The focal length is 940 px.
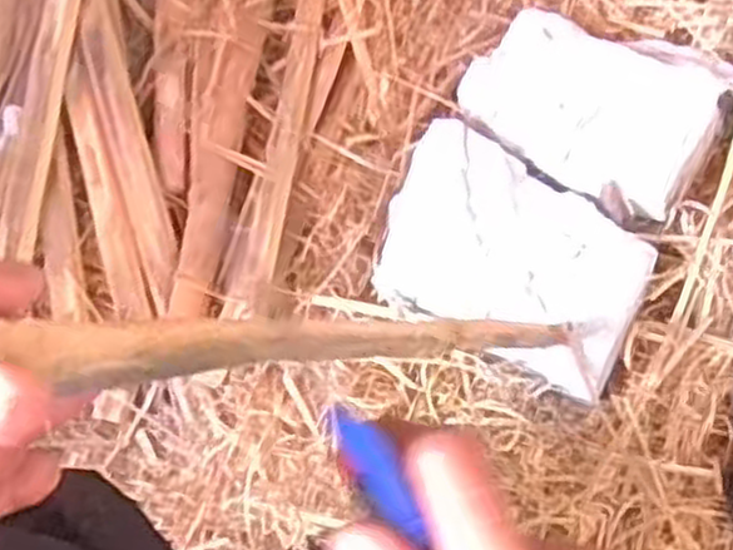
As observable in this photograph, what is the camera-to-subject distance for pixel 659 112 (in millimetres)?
685

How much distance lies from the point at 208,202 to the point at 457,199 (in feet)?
0.683

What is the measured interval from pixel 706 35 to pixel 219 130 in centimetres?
40.9

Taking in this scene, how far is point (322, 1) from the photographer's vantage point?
33.65 inches

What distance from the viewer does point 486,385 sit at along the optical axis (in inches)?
27.28

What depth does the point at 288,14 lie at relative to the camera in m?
0.862

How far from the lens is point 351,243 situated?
0.757 meters

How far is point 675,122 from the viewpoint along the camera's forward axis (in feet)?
2.235

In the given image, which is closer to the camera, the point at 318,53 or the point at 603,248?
the point at 603,248

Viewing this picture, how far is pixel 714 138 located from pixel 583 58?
0.120 m

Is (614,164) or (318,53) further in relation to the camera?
(318,53)

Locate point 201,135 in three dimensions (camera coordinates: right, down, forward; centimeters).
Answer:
(-13.1, -11.2, 82.4)

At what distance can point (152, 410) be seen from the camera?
76.0 cm

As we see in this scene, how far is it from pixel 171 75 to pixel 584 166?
1.213 feet

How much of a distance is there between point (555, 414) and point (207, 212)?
32.0 cm

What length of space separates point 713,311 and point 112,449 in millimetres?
470

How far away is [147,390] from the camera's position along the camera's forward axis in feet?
2.514

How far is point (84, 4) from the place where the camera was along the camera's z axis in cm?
86.3

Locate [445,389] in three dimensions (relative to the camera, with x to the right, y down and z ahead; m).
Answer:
(0.059, 0.084, 0.692)

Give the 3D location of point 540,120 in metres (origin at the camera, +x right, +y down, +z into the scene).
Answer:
(0.135, -0.118, 0.723)
